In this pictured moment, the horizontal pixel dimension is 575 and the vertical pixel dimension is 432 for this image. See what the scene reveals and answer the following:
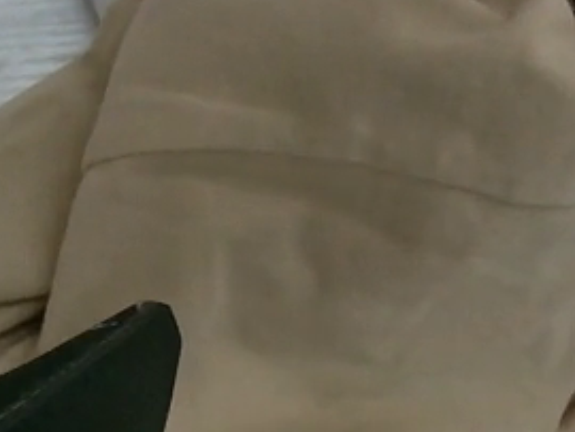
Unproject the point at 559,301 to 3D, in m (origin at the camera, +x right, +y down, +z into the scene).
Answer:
(0.070, 0.022, 0.207)

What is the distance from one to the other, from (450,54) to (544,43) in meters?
0.019

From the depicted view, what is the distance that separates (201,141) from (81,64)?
5.0cm

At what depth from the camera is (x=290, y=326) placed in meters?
0.203

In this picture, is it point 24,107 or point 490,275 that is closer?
point 490,275

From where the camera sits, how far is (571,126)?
16.2 centimetres

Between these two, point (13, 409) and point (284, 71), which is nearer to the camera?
point (13, 409)

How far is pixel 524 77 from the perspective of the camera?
0.520ft

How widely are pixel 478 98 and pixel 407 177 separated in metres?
0.023

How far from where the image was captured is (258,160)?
0.186 m

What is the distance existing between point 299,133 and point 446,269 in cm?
4.6

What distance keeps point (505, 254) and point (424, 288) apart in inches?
0.83

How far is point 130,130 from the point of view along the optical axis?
0.632 ft

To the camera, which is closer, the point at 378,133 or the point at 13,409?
the point at 13,409

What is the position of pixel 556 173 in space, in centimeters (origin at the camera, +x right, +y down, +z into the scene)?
(5.6, -0.9, 16.8)

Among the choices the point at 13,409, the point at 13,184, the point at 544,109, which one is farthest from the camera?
the point at 13,184

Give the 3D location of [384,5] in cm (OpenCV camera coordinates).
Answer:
(2.0, -4.3, 17.1)

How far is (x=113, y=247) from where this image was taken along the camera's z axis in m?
0.198

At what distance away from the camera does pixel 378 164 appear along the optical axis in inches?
6.95

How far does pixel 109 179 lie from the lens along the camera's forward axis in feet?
0.641

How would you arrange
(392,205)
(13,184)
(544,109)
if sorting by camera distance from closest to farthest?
(544,109), (392,205), (13,184)

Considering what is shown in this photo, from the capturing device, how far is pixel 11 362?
205 mm

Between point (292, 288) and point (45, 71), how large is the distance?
9.1 centimetres
